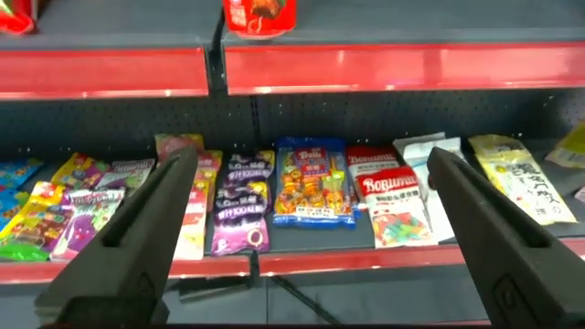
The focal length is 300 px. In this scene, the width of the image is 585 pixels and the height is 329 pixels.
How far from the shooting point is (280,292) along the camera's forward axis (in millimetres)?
887

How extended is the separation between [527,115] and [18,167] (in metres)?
1.223

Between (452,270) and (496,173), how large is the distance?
16.73 inches

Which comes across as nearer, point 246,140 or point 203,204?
point 203,204

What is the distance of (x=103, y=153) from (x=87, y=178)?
0.286ft

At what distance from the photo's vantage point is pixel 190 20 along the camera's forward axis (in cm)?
28.8

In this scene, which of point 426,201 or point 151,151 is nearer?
point 426,201

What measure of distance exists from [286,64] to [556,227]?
674mm

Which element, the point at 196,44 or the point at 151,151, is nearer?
the point at 196,44

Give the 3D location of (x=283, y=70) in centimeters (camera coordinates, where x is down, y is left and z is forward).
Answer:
(-8.8, 0.6, 26.1)

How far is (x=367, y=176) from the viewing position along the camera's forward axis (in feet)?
2.079

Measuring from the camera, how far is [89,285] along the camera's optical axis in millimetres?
67

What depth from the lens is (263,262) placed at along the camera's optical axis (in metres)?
0.563

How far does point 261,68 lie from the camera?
0.853ft

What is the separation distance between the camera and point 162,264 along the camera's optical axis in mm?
92

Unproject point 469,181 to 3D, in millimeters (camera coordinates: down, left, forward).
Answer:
(3, -62, 102)

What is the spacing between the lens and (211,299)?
0.874m

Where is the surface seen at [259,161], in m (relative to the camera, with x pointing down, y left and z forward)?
(-0.023, 0.072, 0.693)

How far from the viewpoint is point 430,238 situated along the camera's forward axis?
57.9cm

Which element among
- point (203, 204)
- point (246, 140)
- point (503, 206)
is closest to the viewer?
point (503, 206)

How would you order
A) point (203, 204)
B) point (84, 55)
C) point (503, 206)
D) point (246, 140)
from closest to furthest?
1. point (503, 206)
2. point (84, 55)
3. point (203, 204)
4. point (246, 140)

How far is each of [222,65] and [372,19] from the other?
0.490ft

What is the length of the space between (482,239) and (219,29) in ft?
0.908
